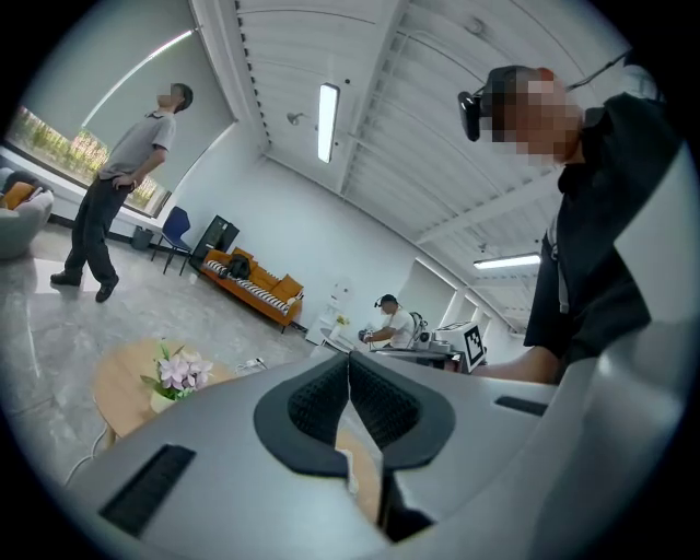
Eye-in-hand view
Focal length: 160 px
<question>In the actual world, the surface at <269, 216> is how far from the surface at <321, 182>, in meters? Tell me briefly.</question>
<answer>Estimated: 1.22 m.</answer>
<question>Find the distance between the surface at <221, 241> and the camera. Give it in meters. Tell me briefly.</question>
<answer>2.50 m.</answer>
<question>Need to know how much deeper the surface at <345, 278> is than the surface at <501, 259>. Give it in meters. Tell me briefly.</question>
<answer>1.17 m.</answer>
<question>distance from camera to the surface at <321, 182>, in meters? Tell me briefly.</question>
<answer>Somewhere near 3.02 m.</answer>
<question>Between the surface at <269, 216> and the surface at <427, 259>, which is further from where the shot was taken? Tell me briefly.</question>
<answer>The surface at <427, 259> is the farther one.</answer>
<question>How far from the camera would you say the surface at <232, 238> is, in meters? Tell me briefly.</question>
<answer>Around 2.73 m.</answer>
<question>Let me check the distance from the surface at <232, 238> to the surface at <501, 259>. Give it in meters. Tell me briefly.</question>
<answer>About 4.61 m apart.</answer>
